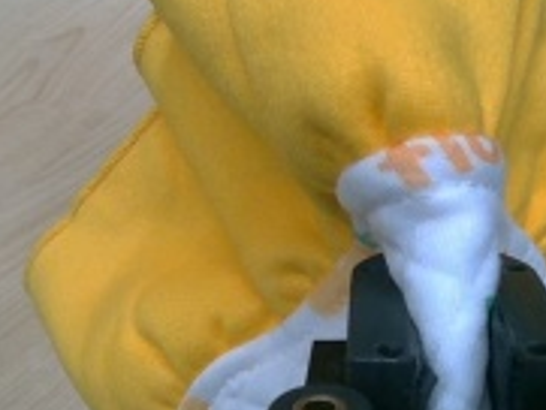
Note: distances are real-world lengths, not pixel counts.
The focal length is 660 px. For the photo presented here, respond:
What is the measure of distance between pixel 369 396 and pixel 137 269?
0.107m

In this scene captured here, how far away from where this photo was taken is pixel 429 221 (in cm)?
8.1

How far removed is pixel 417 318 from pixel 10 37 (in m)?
0.302

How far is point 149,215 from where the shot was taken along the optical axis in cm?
17.5

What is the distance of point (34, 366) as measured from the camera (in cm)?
25.8

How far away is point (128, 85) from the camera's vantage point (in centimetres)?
31.3

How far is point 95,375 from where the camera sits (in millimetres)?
171

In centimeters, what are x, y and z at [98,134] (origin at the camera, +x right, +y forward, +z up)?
(-7.4, 30.3, 3.0)

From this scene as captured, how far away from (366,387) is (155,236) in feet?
0.349

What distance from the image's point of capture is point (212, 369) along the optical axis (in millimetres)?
143

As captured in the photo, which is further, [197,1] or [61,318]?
[61,318]

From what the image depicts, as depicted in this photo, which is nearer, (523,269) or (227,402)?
(523,269)

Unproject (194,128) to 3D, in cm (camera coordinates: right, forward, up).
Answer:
(-1.6, 14.4, 1.6)

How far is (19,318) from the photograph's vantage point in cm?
26.8

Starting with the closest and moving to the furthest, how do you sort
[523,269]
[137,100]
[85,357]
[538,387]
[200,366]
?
[538,387], [523,269], [200,366], [85,357], [137,100]

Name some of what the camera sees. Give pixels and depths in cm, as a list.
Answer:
- yellow cloth (366, 73): 8.1 cm

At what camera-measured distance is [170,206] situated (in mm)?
172

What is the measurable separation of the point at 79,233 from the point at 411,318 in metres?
0.121
